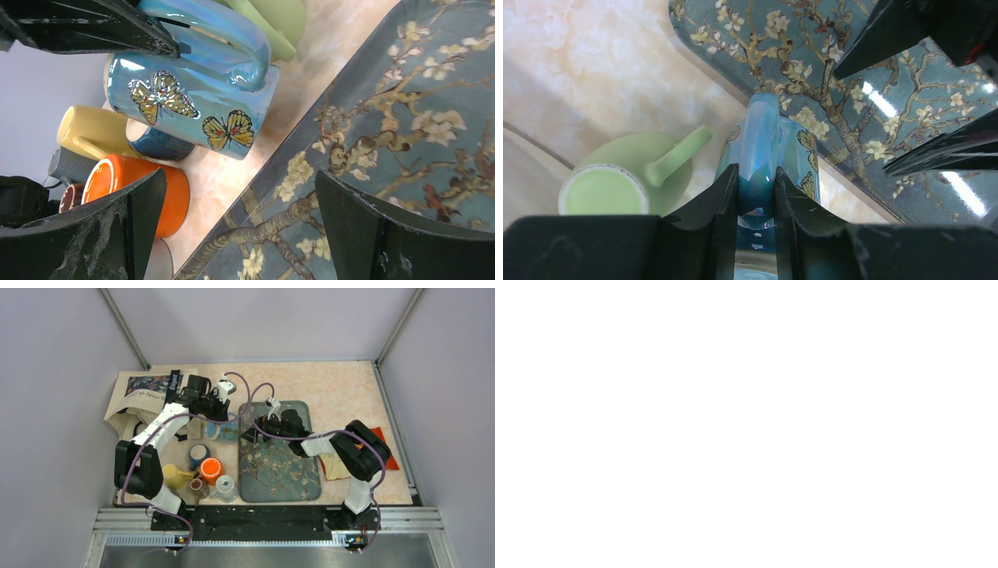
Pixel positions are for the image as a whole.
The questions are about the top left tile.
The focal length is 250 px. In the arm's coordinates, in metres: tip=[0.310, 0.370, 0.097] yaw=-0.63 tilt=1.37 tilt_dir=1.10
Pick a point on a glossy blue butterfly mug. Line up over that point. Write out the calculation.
Glossy blue butterfly mug: pixel (187, 110)
Where the gripper would land: (298, 198)
Gap right in the image ~ -0.030 m
Gap up in the image ~ 0.046 m
Image right, in the arm's axes = (cos(yaw), sin(yaw)) = (cos(-0.63), sin(-0.63)) = (0.808, -0.589)
Image up, in the arm's axes = (-sin(yaw), cos(yaw)) = (0.589, 0.808)
Move = gap right * image right + gap up * image up = -0.030 * (0.808, -0.589) + 0.046 * (0.589, 0.808) = (0.003, 0.055) m
New position = tip + move = (0.310, 0.370) + (0.003, 0.055) = (0.313, 0.425) m
Length of the move = sqrt(0.003**2 + 0.055**2) = 0.055 m
Lined up already (within 0.02 m)? 0.055 >= 0.02, so no
